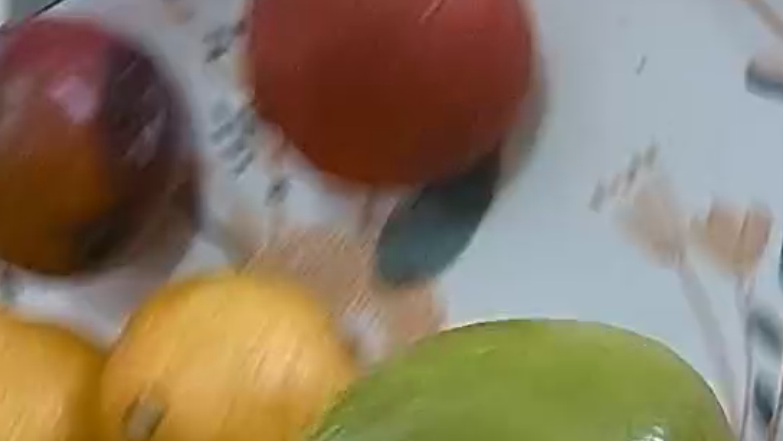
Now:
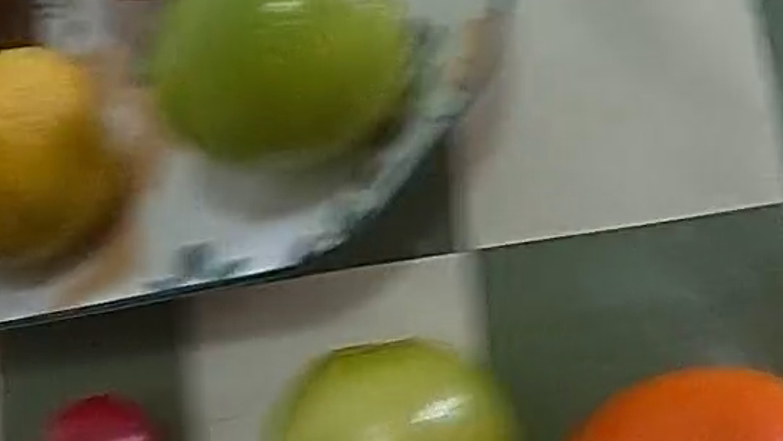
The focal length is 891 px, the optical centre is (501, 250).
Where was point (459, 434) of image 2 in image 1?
out of view
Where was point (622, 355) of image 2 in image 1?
out of view
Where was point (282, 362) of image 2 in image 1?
out of view
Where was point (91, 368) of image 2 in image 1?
out of view
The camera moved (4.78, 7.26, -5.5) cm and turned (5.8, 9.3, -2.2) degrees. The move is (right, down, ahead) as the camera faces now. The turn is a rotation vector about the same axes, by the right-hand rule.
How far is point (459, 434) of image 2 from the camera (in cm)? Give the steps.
In image 1: out of view, so can't triangulate
Depth by eye ≈ 17.1 cm
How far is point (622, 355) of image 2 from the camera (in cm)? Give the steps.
In image 1: out of view, so can't triangulate
Depth by eye ≈ 20.6 cm
